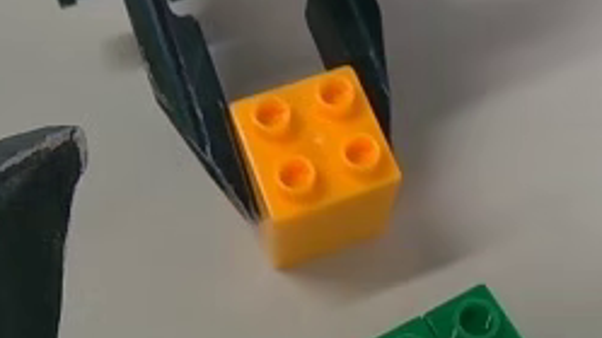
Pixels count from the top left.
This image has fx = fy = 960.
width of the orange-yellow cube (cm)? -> about 3.1 cm
